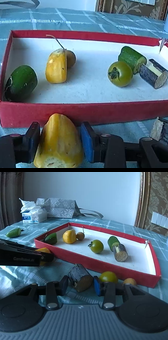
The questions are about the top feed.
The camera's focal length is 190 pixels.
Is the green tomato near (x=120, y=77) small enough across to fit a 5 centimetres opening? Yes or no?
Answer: yes
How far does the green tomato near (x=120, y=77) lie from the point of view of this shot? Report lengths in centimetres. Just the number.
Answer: 23.5
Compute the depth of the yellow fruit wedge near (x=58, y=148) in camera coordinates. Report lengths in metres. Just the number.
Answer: 0.123
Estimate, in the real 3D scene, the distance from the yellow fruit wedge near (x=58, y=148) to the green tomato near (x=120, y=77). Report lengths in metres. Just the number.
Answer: 0.146
